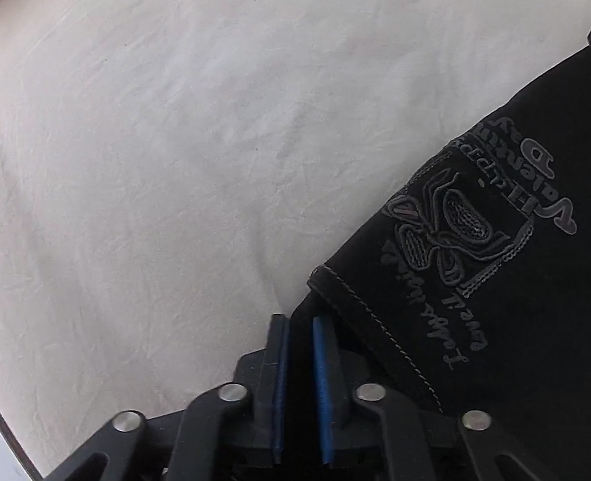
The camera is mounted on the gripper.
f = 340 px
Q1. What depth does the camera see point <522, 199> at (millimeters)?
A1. ~158 millimeters

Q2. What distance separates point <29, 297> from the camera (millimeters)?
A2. ~167 millimeters

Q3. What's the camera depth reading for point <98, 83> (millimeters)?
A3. ~201 millimeters

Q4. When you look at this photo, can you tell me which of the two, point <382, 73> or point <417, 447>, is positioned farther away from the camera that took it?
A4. Point <382, 73>

